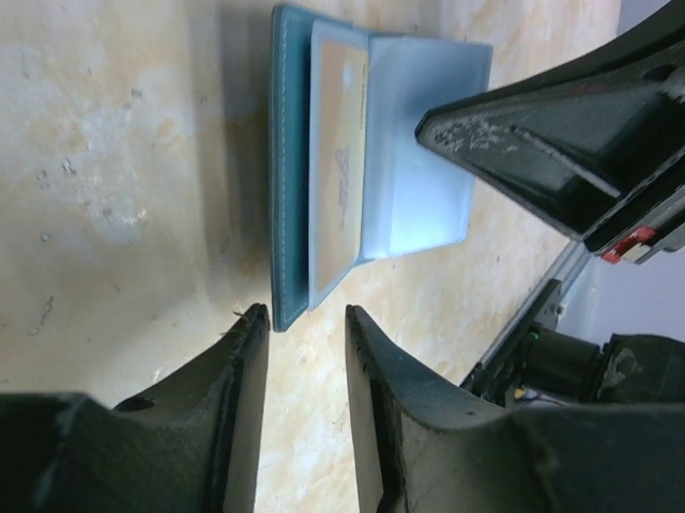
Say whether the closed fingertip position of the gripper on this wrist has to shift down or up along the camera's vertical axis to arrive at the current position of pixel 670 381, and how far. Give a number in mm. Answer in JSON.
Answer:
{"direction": "down", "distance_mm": 77}

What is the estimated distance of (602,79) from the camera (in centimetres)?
16.9

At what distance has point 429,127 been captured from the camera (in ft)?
0.607

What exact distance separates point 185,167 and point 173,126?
0.013 m

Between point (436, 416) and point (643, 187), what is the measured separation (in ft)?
0.518

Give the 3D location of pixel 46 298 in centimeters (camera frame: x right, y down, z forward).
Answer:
(-8.0, 1.1, 11.8)

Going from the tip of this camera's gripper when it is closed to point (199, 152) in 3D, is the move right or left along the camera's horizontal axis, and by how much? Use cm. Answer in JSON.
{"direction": "left", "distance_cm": 3.4}

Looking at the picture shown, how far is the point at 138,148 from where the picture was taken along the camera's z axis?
129mm

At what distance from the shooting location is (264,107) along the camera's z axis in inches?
6.39

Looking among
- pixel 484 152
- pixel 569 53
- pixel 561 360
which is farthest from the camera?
pixel 561 360

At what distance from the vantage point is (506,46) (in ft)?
1.002

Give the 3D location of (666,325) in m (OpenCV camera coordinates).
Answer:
(0.459, 0.098, 0.690)

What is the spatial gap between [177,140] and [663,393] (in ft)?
1.318

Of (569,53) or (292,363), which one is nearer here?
(292,363)

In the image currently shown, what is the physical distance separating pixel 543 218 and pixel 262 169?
11.7 centimetres

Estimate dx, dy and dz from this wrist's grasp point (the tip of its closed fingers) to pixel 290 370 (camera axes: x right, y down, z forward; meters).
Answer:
(-0.012, 0.032, 0.060)

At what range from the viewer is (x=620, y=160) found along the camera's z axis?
18.7 cm

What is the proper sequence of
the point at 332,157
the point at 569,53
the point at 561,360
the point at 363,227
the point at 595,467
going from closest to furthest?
the point at 595,467 → the point at 332,157 → the point at 363,227 → the point at 569,53 → the point at 561,360

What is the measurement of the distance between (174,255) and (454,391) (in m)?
0.101

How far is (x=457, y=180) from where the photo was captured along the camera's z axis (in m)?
0.237

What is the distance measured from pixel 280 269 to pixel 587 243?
0.129 meters

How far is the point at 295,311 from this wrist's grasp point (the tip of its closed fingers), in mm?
14

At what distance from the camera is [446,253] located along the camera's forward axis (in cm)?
30.9

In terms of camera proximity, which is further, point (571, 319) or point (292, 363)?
point (571, 319)

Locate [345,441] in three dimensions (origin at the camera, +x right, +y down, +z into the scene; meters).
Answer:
(0.001, 0.105, 0.262)

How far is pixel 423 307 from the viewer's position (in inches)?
11.81

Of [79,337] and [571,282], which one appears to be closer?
[79,337]
